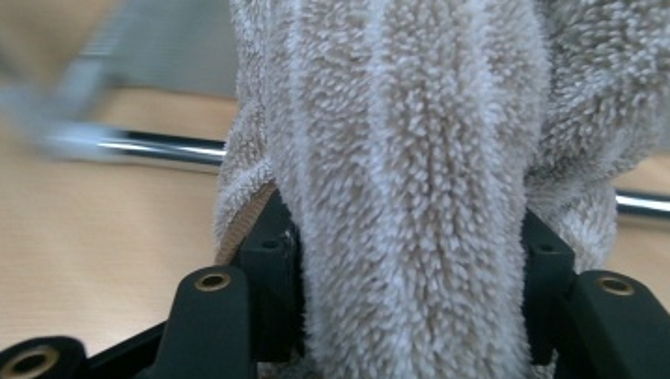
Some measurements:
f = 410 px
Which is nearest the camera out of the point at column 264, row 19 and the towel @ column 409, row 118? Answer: towel @ column 409, row 118
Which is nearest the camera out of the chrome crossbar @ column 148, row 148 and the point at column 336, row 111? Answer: point at column 336, row 111
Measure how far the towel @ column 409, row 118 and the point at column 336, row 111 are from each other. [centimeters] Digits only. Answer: 1.3
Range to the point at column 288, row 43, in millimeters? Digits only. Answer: 75
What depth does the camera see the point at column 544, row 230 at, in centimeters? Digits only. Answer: 7.6
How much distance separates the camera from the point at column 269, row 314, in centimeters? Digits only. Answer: 7.2
